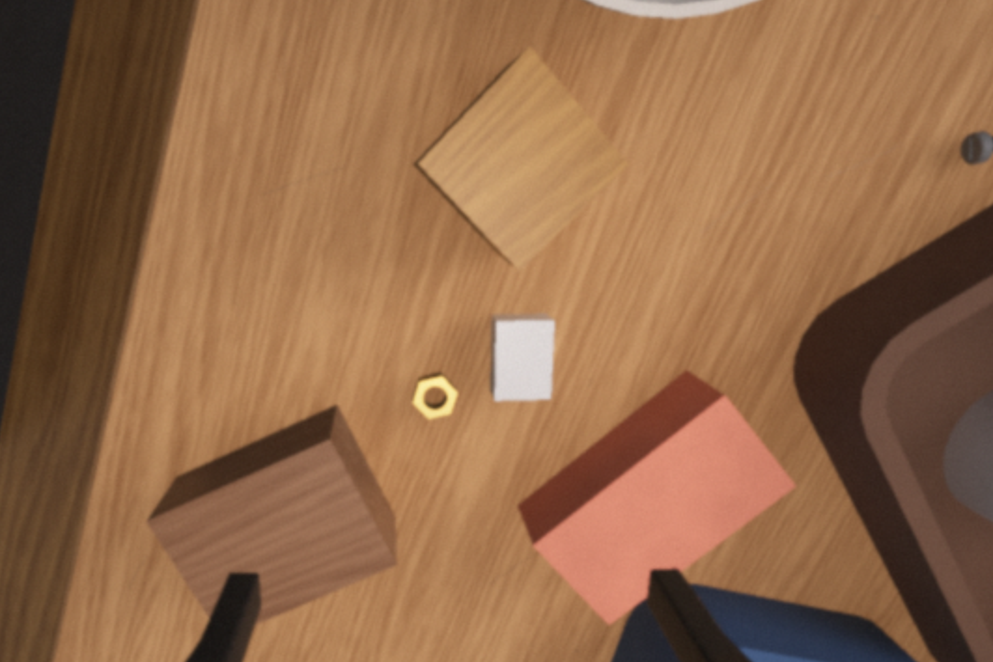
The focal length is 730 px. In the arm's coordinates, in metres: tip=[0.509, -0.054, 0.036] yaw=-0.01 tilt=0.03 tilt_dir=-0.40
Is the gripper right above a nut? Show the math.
Nut: at (443, 403)
Going straight down, the gripper lands at: (426, 415)
Offset right in the picture ~ 0.006 m
Offset up in the picture ~ 0.005 m
Picture right, in the arm's axes = (cos(yaw), sin(yaw)) = (cos(-0.01), sin(-0.01)) = (1.000, -0.010)
Picture up, in the arm's axes = (-sin(yaw), cos(yaw)) = (0.010, 1.000)
Move = offset right * picture right + offset up * picture up = 0.006 * (1.000, -0.010) + 0.005 * (0.010, 1.000) = (0.006, 0.005) m
New position = tip + move = (0.509, -0.054) + (0.006, 0.005) = (0.515, -0.049) m
Length of the move = sqrt(0.006**2 + 0.005**2) = 0.008 m
Lined up (within 0.02 m)? 0.008 < 0.02, so yes
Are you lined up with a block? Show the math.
Block: at (521, 357)
Going straight down, the gripper lands at: (426, 415)
Offset right in the picture ~ 0.030 m
Offset up in the picture ~ 0.022 m
Picture right, in the arm's axes = (cos(yaw), sin(yaw)) = (cos(-0.01), sin(-0.01)) = (1.000, -0.010)
Picture up, in the arm's axes = (-sin(yaw), cos(yaw)) = (0.010, 1.000)
Move = offset right * picture right + offset up * picture up = 0.030 * (1.000, -0.010) + 0.022 * (0.010, 1.000) = (0.030, 0.022) m
New position = tip + move = (0.509, -0.054) + (0.030, 0.022) = (0.539, -0.032) m
Length of the move = sqrt(0.030**2 + 0.022**2) = 0.037 m
Lined up (within 0.02 m)? 0.037 >= 0.02, so no
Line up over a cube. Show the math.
Cube: at (521, 161)
Going straight down, the gripper lands at: (426, 415)
Offset right in the picture ~ 0.022 m
Offset up in the picture ~ 0.081 m
Picture right, in the arm's axes = (cos(yaw), sin(yaw)) = (cos(-0.01), sin(-0.01)) = (1.000, -0.010)
Picture up, in the arm's axes = (-sin(yaw), cos(yaw)) = (0.010, 1.000)
Move = offset right * picture right + offset up * picture up = 0.022 * (1.000, -0.010) + 0.081 * (0.010, 1.000) = (0.023, 0.081) m
New position = tip + move = (0.509, -0.054) + (0.023, 0.081) = (0.532, 0.027) m
Length of the move = sqrt(0.023**2 + 0.081**2) = 0.084 m
Lined up before moving (within 0.02 m)? 0.084 >= 0.02, so no
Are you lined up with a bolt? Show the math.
Bolt: at (986, 146)
Going straight down, the gripper lands at: (426, 415)
Offset right in the picture ~ 0.166 m
Offset up in the picture ~ 0.086 m
Picture right, in the arm's axes = (cos(yaw), sin(yaw)) = (cos(-0.01), sin(-0.01)) = (1.000, -0.010)
Picture up, in the arm's axes = (-sin(yaw), cos(yaw)) = (0.010, 1.000)
Move = offset right * picture right + offset up * picture up = 0.166 * (1.000, -0.010) + 0.086 * (0.010, 1.000) = (0.167, 0.084) m
New position = tip + move = (0.509, -0.054) + (0.167, 0.084) = (0.676, 0.030) m
Length of the move = sqrt(0.167**2 + 0.084**2) = 0.187 m
Lined up (within 0.02 m)? 0.187 >= 0.02, so no
